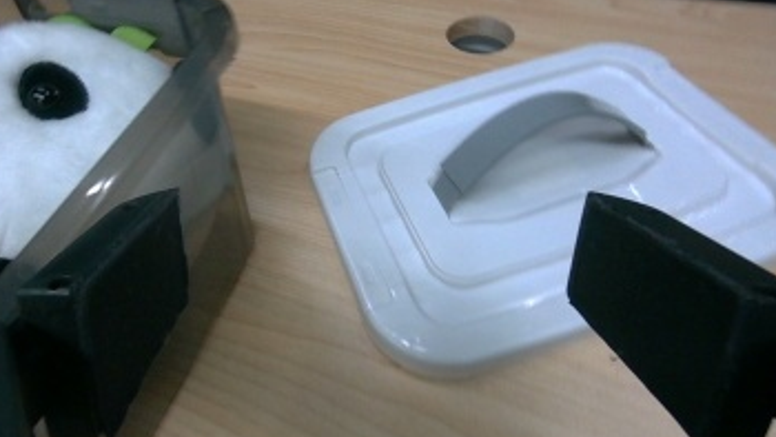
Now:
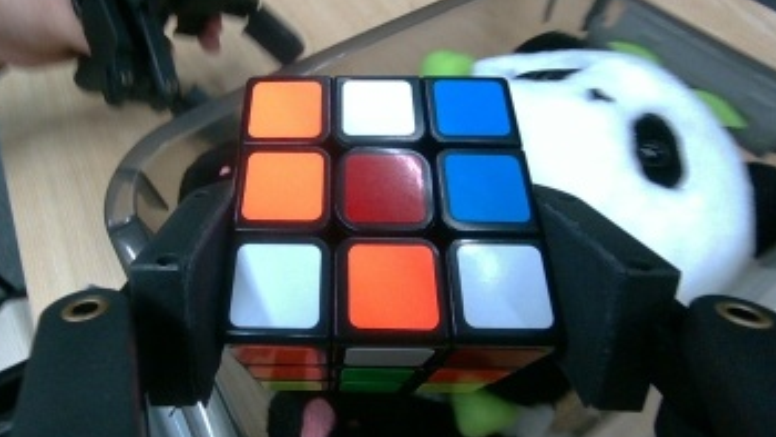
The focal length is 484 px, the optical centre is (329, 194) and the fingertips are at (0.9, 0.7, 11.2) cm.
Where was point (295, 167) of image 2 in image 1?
out of view
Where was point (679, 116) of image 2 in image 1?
[62, 55]
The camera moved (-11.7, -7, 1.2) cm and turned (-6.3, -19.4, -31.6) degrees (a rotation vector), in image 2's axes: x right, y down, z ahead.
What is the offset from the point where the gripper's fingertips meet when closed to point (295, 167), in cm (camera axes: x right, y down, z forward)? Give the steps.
In image 1: out of view, so can't triangulate
Depth by eye ≈ 9.4 cm
Right of the camera = (x - centre x) · depth / focal length = (295 - 329) · 9.4 / 484 = -0.7 cm
Down from the camera = (y - centre y) · depth / focal length = (167 - 194) · 9.4 / 484 = -0.5 cm
From the fingertips = (right, down, depth) - fingertips = (-0.7, -0.5, 9.4) - (0.9, 0.7, 11.2) = (-1.6, -1.2, -1.8) cm
Between the fingers? maybe
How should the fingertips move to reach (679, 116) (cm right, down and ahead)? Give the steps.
In image 1: (62, 55)
Lens distortion: small
Without the rotation = (62, 55) rotated by (6.3, 19.4, 31.6) degrees = (350, -61)
Shift in x = 350 - 679 = -329 px
Pixels from centre = 350 - 329 = 21 px
Depth = (focal length · move right - pixels from centre · move ahead) / shift = (484 · (-11.7) - 21 · 1.2) / (-329) = (-5662.8 - 25.2) / (-329) = -5688 / (-329) = 17.3 cm
Right of the camera ≈ 12.7 cm
Down from the camera ≈ -2.8 cm
From the fingertips = (right, down, depth) - fingertips = (12.7, -2.8, 17.3) - (0.9, 0.7, 11.2) = (11.8, -3.5, 6.1) cm
Between the fingers? no
